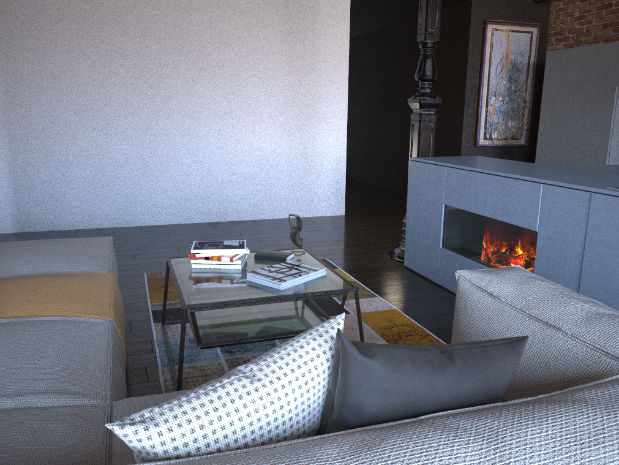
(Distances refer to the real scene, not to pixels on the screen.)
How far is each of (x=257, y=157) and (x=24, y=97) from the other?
2.25 m

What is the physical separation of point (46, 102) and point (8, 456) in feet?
14.9

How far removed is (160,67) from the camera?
530 centimetres

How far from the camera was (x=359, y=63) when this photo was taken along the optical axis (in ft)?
30.2

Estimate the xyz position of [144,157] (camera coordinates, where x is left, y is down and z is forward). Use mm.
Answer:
(1650, -745, 5425)

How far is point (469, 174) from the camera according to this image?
332 cm

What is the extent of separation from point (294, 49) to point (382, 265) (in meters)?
2.72

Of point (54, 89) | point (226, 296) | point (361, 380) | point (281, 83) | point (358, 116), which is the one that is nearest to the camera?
point (361, 380)

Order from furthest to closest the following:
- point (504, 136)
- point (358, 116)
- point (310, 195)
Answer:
point (358, 116) > point (504, 136) > point (310, 195)

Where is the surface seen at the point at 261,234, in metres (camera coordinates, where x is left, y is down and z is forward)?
(0.47, 0.02, 5.24)

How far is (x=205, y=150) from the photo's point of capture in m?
5.60

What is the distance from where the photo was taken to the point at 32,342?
1.77 m

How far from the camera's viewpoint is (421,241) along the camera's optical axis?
3909 millimetres

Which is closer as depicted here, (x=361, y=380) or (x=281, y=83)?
(x=361, y=380)

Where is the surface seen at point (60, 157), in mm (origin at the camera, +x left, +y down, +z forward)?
(2373, -717, 5175)

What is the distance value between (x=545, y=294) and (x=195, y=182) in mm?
4537

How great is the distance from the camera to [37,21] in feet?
16.0

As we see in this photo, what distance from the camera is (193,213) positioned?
5701 mm

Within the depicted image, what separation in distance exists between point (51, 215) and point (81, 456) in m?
4.51

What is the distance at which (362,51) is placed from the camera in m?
9.05

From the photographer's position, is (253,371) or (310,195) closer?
(253,371)

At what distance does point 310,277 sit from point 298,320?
235 mm

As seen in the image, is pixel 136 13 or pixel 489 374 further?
pixel 136 13
